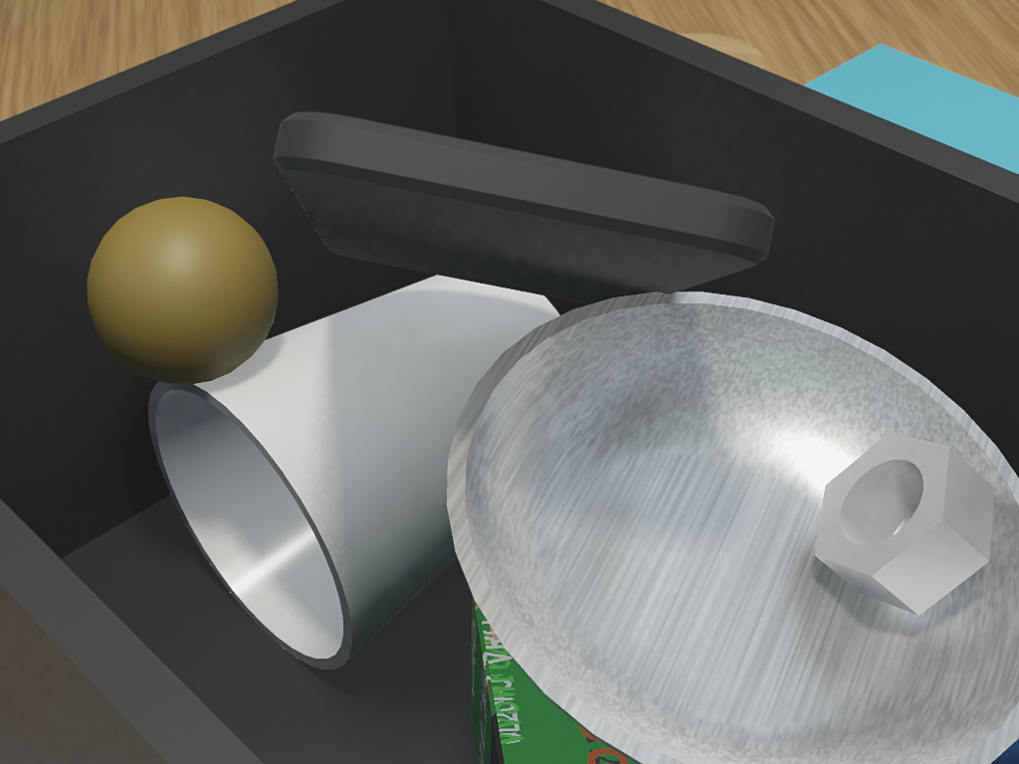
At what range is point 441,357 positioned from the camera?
344 mm

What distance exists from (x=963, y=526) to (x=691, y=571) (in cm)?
4.6

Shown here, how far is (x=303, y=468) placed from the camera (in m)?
0.315

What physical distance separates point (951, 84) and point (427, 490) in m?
0.245

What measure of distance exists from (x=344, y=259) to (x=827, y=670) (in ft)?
0.680

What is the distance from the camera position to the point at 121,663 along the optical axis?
213 millimetres

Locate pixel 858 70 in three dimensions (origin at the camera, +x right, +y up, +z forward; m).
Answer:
(0.112, 0.101, 0.488)

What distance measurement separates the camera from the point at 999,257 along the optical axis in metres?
0.302

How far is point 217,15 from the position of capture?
65.1cm

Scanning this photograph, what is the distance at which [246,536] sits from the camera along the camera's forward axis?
380 millimetres

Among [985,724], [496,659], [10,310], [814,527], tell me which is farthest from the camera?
[10,310]

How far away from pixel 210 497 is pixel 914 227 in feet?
0.594

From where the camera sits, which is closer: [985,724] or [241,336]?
[985,724]

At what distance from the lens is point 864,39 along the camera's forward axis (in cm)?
60.8

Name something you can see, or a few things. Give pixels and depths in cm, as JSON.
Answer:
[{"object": "phone", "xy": [510, 213], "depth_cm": 20.5}, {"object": "ball", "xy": [182, 290], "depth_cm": 30.3}]

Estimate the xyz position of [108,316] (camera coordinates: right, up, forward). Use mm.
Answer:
(-82, 13, 308)

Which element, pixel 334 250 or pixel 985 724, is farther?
pixel 334 250

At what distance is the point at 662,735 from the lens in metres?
0.235
